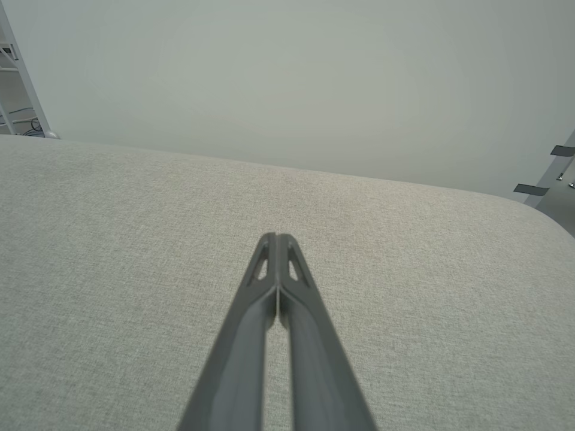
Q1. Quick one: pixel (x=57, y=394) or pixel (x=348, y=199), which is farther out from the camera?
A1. pixel (x=348, y=199)

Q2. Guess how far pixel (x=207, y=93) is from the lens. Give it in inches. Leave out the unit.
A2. 24.1

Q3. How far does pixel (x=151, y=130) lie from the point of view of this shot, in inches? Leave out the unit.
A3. 27.0

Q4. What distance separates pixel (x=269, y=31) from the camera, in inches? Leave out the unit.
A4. 20.7

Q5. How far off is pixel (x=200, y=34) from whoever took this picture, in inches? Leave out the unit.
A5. 21.3

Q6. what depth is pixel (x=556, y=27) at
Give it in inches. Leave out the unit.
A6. 18.5

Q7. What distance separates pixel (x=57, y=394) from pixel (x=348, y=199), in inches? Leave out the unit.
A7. 13.7

